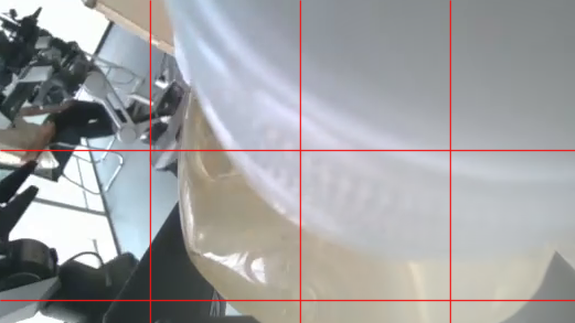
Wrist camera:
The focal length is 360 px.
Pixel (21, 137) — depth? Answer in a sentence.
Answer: It's about 2.59m away.
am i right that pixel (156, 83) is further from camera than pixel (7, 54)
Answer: yes
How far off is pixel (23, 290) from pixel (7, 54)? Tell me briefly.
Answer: Around 1.41m, point to point.
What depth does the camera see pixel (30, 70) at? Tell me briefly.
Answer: Roughly 1.55m.
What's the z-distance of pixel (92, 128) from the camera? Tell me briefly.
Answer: Close to 2.71m.
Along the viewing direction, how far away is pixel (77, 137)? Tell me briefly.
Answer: Roughly 2.72m from the viewpoint.
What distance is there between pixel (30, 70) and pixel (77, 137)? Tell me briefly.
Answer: Somewhere around 1.28m.
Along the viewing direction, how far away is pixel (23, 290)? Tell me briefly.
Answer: 0.49m.
